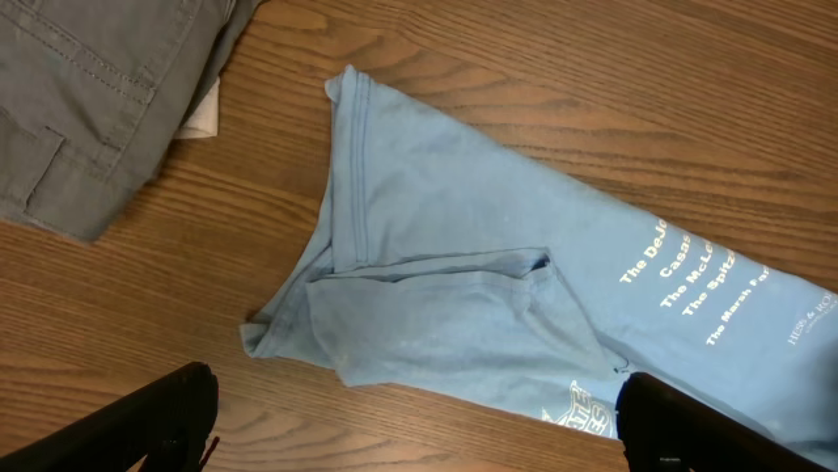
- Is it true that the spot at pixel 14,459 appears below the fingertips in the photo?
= yes
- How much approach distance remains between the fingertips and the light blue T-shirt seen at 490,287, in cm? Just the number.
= 18.6
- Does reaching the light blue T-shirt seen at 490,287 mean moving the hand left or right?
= right
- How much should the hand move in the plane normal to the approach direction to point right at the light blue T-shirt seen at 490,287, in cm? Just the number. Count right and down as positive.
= (5.0, 9.4)
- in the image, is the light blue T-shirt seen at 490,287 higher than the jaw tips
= yes
